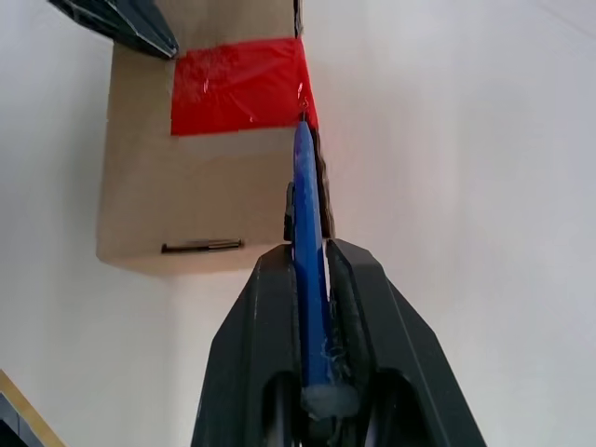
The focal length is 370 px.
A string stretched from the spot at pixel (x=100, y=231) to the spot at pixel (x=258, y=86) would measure 3 inches.
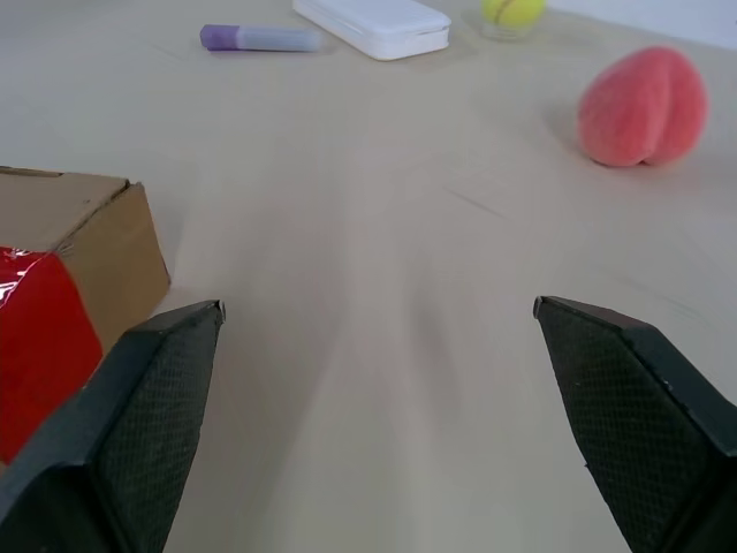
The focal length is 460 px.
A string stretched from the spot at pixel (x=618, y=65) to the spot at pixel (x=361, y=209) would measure 7 inches.
